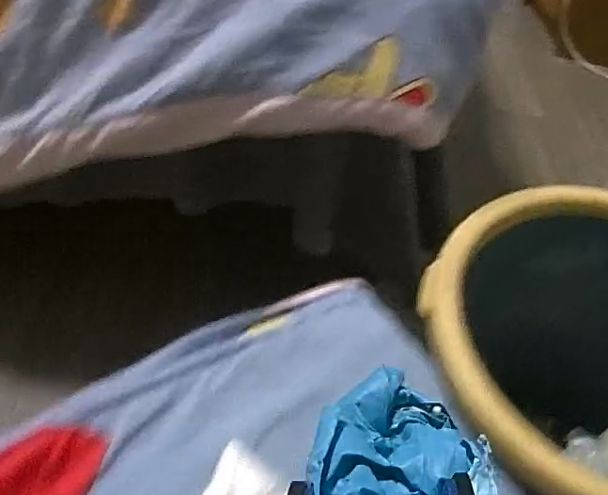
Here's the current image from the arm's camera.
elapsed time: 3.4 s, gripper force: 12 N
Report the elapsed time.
The elapsed time is 3.4 s.
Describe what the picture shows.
A gripper holds a crumpled blue plastic item above light blue patterned fabric, next to an open round container with a yellow rim.
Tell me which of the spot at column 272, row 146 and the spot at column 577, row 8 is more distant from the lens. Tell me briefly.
Probably the spot at column 577, row 8.
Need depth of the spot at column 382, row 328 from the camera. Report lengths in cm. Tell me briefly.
Roughly 32.9 centimetres.
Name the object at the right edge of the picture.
It is an open, round bin with a yellow rim.
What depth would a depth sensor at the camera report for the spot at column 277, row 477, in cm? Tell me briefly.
Looks like 26.1 centimetres.
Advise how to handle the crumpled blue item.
Pinch it firmly so it doesn't slip.
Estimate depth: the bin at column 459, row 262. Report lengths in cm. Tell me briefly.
Around 33.1 centimetres.
